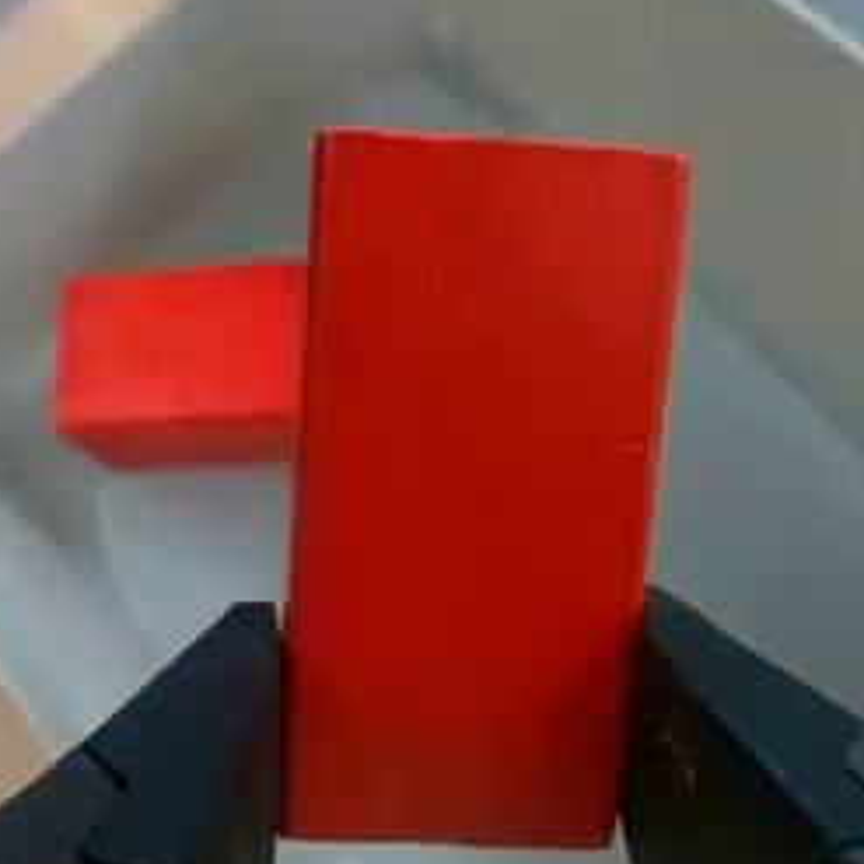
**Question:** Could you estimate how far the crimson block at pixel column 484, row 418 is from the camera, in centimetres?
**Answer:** The distance from the camera to the crimson block at pixel column 484, row 418 is 9.1cm.

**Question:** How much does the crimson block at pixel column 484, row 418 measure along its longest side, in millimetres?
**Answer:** Judging from the image, the crimson block at pixel column 484, row 418 is about 58mm long.

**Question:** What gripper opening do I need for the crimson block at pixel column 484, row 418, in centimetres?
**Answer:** The true width of the crimson block at pixel column 484, row 418 is 2.9cm.

